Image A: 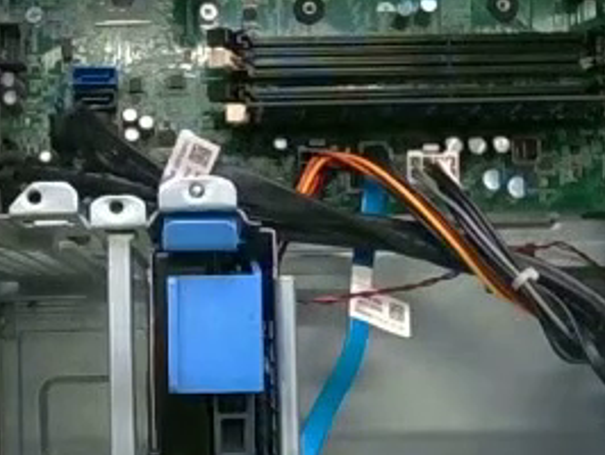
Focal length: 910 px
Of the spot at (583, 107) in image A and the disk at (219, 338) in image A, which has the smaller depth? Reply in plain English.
The disk at (219, 338) in image A is closer to the camera.
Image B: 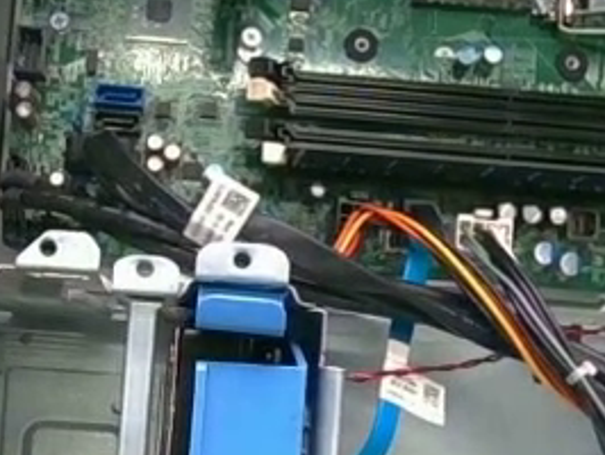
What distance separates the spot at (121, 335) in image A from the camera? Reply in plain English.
Looks like 199 mm.
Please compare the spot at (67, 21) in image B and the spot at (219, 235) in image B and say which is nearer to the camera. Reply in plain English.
The spot at (219, 235) in image B is closer.
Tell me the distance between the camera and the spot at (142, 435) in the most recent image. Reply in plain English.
165 mm or so.
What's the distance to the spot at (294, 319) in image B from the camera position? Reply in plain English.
Depth: 176 mm.
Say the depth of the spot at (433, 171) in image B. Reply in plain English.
306 mm or so.
